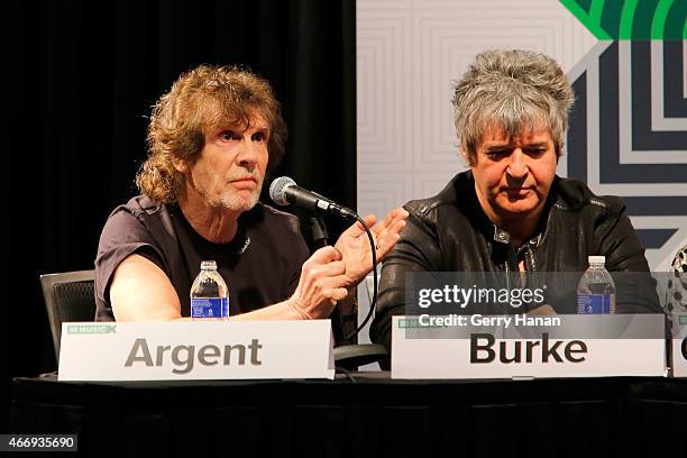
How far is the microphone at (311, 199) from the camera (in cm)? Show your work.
Edges: (269, 196), (355, 212)
True span across the view ~ 14.8 cm
Span in pixels = sqrt((355 - 269)**2 + (212 - 196)**2) = 87 px
Focal length ~ 3450 px
Depth = focal length * true span / span in pixels = 3450 * 14.8 / 87 = 586.9 cm
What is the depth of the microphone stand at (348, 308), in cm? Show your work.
Edges: (320, 211), (355, 370)
True span across the view ~ 27.4 cm
Span in pixels = sqrt((355 - 320)**2 + (370 - 211)**2) = 163 px
Depth = focal length * true span / span in pixels = 3450 * 27.4 / 163 = 579.9 cm
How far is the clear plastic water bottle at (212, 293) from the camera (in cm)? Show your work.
Edges: (209, 260), (209, 318)
True span across the view ~ 10.0 cm
Span in pixels = 318 - 260 = 58 px
Depth = focal length * true span / span in pixels = 3450 * 10.0 / 58 = 594.8 cm
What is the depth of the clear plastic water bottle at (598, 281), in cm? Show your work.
Edges: (596, 255), (596, 314)
True span across the view ~ 9.5 cm
Span in pixels = 314 - 255 = 59 px
Depth = focal length * true span / span in pixels = 3450 * 9.5 / 59 = 555.5 cm
